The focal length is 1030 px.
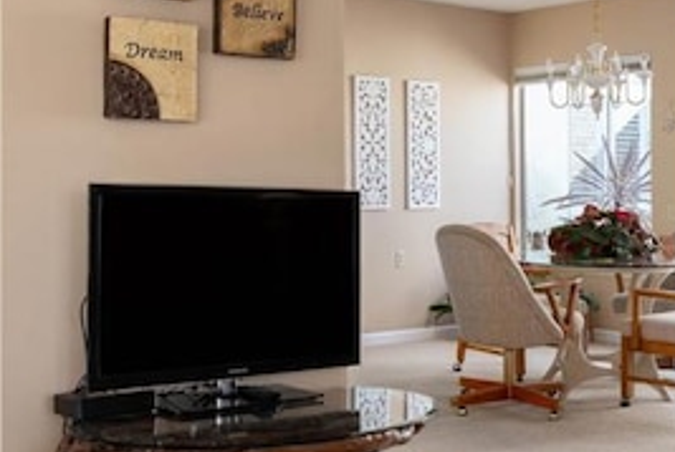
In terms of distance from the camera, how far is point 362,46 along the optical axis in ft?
24.6

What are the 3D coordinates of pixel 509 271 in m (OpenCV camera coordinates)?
(0.81, 0.22, 4.93)

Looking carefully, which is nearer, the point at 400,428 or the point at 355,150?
the point at 400,428

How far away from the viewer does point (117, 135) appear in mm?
3102

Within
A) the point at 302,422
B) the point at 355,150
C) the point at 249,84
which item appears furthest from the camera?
the point at 355,150

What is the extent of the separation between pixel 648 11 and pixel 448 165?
5.85ft

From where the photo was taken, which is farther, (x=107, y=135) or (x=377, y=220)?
(x=377, y=220)

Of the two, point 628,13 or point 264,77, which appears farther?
point 628,13

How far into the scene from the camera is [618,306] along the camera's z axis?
6.46m

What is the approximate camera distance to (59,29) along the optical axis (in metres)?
2.98

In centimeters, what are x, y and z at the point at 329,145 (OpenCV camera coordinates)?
(-3, -28, 365)

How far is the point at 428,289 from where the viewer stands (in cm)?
794

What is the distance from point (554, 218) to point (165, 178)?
5.70 m

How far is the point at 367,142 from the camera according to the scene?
24.6ft

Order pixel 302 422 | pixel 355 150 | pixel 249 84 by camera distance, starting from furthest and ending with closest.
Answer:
pixel 355 150 > pixel 249 84 > pixel 302 422

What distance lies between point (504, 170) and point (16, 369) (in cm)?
609

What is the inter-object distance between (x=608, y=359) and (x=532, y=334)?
1.62 m

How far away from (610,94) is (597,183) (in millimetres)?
1929

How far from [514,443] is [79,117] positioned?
252 centimetres

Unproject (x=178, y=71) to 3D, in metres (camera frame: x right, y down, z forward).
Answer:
(-0.50, -0.48, 3.20)

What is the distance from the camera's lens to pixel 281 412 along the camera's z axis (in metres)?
2.97

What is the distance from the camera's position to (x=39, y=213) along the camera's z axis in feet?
9.63

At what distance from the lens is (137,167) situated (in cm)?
314
